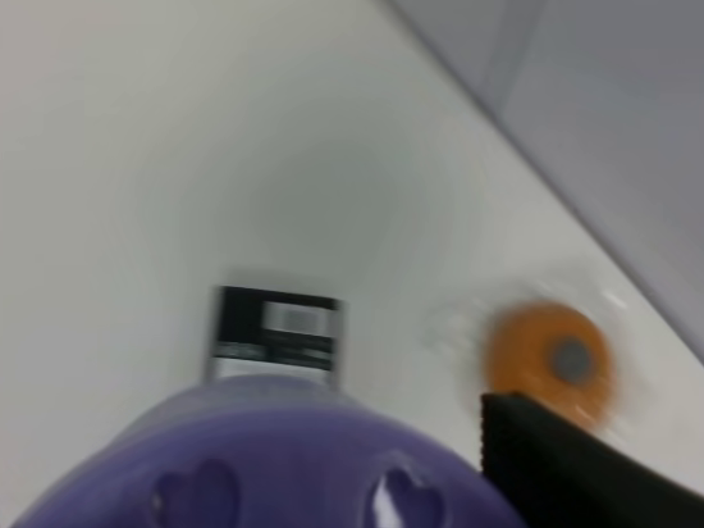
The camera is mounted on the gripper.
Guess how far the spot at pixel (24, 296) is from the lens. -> Approx. 41.2 centimetres
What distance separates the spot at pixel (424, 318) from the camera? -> Approx. 42.5 centimetres
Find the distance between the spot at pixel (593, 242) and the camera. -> Approx. 44.9 centimetres
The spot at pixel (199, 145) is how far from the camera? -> Approx. 45.4 centimetres
